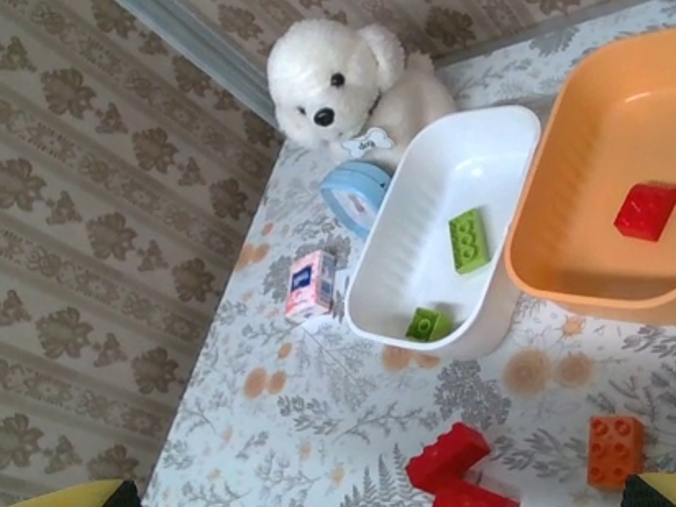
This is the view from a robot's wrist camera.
Question: So the gripper opens to 2 cm. Is the red lego at (645,210) too wide for it?
A: Yes B: No
Answer: A

Question: To be horizontally centred in the wrist-camera photo, does the red lego at (645,210) need to move right or left?
A: right B: left
Answer: B

